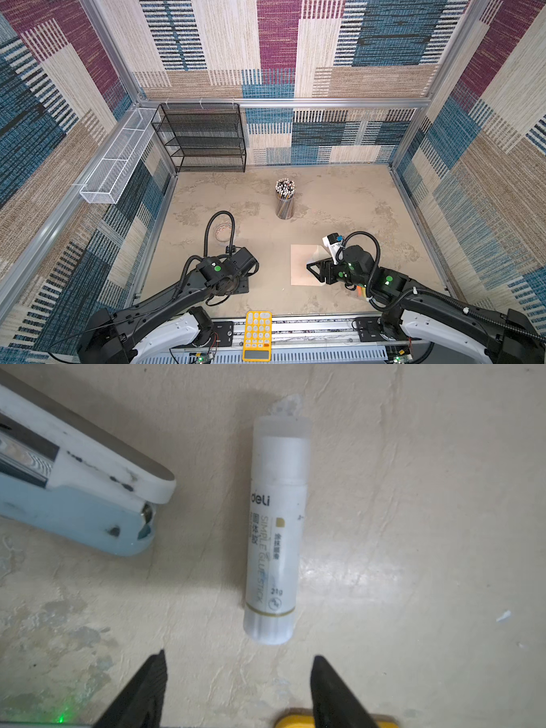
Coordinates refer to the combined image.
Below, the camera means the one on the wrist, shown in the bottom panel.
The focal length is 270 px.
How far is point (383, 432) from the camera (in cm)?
13.2
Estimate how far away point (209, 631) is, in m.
0.152
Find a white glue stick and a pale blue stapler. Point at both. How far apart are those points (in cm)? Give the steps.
White glue stick: pixel (275, 531), depth ≈ 11.6 cm
Pale blue stapler: pixel (25, 464), depth ≈ 10.5 cm
Difference in the image plane ≈ 10.1 cm
Depth difference = 11.6 - 10.5 = 1.1 cm
Straight-line distance = √(difference in the image plane² + depth difference²) = √(10.1² + 1.1²) = 10.2 cm
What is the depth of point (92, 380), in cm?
12.2
